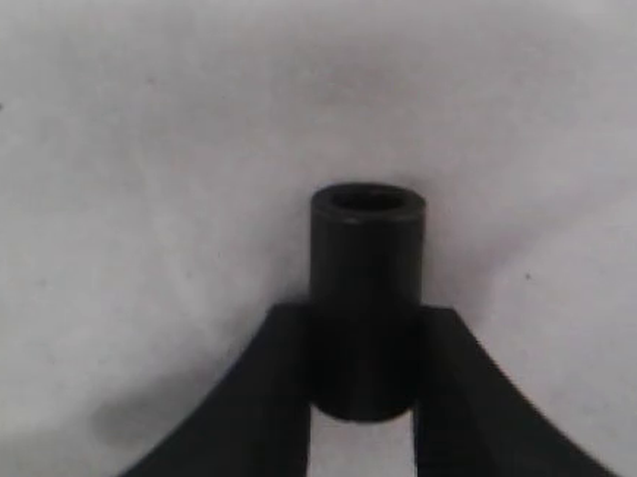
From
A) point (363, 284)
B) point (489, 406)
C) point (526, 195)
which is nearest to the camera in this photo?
point (489, 406)

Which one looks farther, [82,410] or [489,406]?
[82,410]

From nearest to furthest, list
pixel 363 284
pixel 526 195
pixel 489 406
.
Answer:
pixel 489 406 < pixel 363 284 < pixel 526 195

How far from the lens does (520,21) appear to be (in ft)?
0.392

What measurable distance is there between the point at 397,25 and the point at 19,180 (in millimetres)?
61

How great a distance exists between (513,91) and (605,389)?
6.6 cm

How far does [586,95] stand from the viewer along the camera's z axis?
12.7cm

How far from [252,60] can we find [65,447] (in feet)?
0.220

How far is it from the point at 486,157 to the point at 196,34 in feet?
0.177

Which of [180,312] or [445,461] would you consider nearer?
[445,461]

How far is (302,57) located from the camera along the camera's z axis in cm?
11.1

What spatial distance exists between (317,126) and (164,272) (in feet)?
0.109

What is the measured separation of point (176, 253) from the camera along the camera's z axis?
0.116 metres

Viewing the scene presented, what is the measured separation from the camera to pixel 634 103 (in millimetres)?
131

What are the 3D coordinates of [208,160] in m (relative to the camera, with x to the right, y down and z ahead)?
(-0.017, -0.012, 0.112)

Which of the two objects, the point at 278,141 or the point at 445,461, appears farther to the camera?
the point at 278,141

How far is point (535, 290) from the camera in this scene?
13.7 cm

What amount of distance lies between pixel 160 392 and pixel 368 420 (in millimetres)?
34

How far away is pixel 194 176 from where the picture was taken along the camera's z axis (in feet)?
0.369

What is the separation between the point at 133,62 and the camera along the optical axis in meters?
0.105

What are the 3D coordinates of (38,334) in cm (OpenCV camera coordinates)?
(-4.2, 1.4, 11.4)

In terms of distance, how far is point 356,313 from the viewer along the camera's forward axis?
11.1 cm

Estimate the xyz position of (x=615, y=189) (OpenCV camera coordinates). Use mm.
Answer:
(57, -9, 135)
